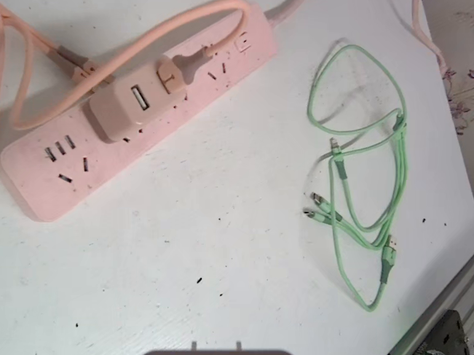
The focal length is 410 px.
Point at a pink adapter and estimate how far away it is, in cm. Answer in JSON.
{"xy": [130, 106], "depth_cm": 20.8}
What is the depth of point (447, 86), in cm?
65.6
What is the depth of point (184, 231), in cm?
30.2
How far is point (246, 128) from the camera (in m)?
0.35
